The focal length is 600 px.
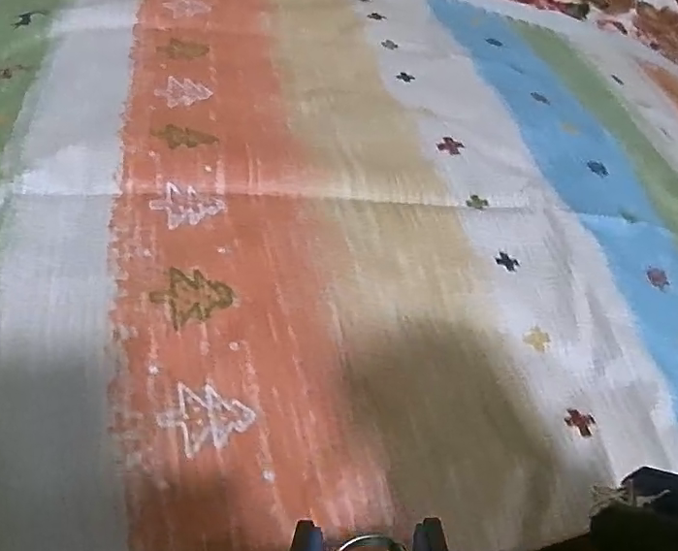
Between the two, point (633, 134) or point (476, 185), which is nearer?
point (476, 185)

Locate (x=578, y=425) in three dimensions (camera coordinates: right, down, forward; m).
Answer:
(0.128, 0.077, 0.293)

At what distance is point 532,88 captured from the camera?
0.568 m

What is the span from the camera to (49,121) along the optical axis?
14.30 inches

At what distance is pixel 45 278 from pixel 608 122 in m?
0.542

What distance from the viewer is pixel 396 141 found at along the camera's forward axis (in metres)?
0.432

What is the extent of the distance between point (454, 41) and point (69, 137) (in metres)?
0.408

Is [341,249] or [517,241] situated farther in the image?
[517,241]

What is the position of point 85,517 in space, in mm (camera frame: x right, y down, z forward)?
(-100, 90, 203)

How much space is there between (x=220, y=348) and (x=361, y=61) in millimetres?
333

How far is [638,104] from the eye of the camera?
649 millimetres

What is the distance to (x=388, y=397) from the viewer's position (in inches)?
10.99

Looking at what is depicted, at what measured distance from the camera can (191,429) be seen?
0.242m

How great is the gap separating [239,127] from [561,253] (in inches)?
9.20

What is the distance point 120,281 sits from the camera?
289 millimetres

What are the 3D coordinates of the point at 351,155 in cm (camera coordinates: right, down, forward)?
(0.8, -8.3, 40.6)

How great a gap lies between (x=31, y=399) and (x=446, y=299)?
0.733ft

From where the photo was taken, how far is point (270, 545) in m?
0.215

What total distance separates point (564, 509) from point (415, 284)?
147 mm

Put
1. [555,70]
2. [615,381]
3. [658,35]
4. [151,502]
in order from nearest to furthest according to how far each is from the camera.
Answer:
1. [151,502]
2. [615,381]
3. [555,70]
4. [658,35]

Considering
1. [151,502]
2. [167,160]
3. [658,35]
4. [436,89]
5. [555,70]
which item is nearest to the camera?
[151,502]

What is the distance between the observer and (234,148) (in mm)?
382

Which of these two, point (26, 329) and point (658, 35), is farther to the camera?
point (658, 35)
